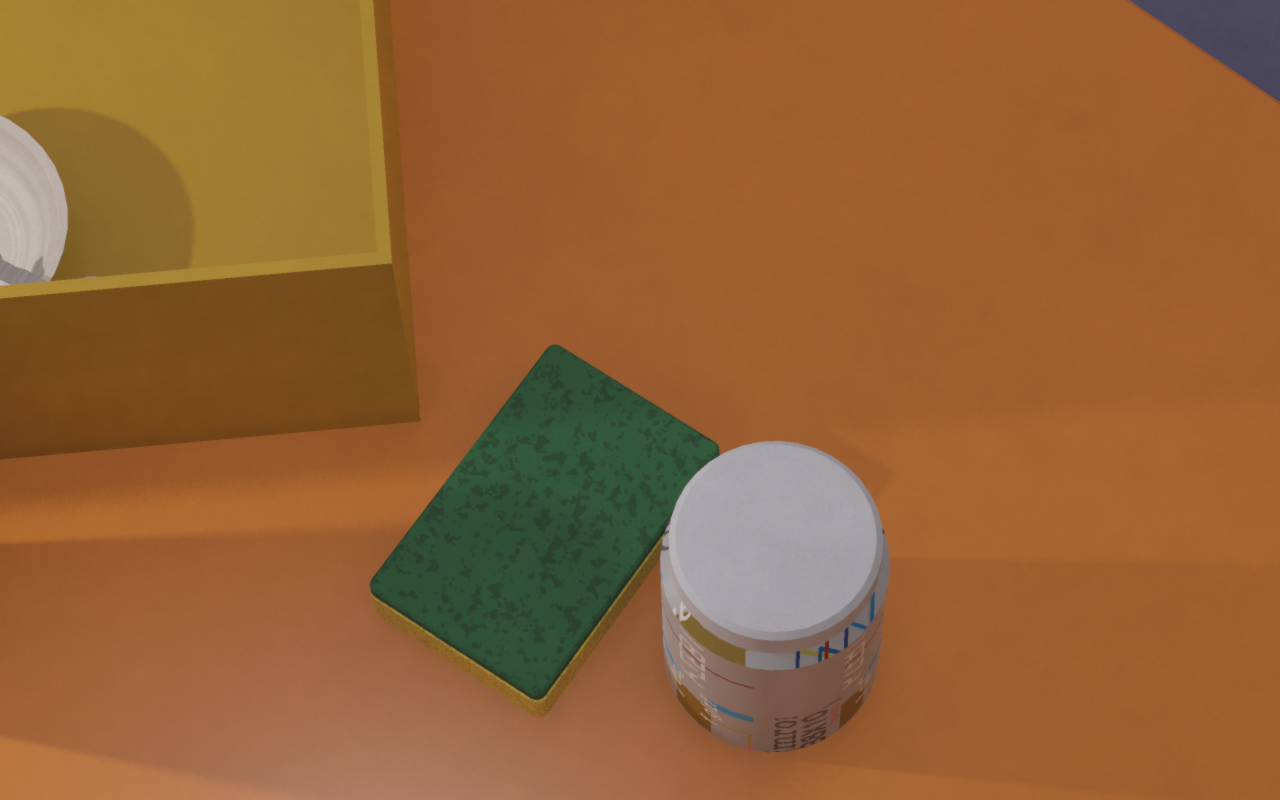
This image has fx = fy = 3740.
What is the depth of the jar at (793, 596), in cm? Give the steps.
Real size ~ 6.6 cm
Edge pixels: (662, 596), (885, 596)
Apparent size = 885 - 662 = 223 px
Distance = focal length * real size / apparent size = 3740 * 6.6 / 223 = 110.7 cm
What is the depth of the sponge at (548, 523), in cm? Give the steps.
Real size ~ 10.6 cm
Edge pixels: (449, 660), (641, 396)
Apparent size = sqrt((641 - 449)**2 + (660 - 396)**2) = 326 px
Distance = focal length * real size / apparent size = 3740 * 10.6 / 326 = 121.6 cm
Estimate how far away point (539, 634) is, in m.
1.176
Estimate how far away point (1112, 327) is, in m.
1.242
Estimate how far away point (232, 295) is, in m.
1.133
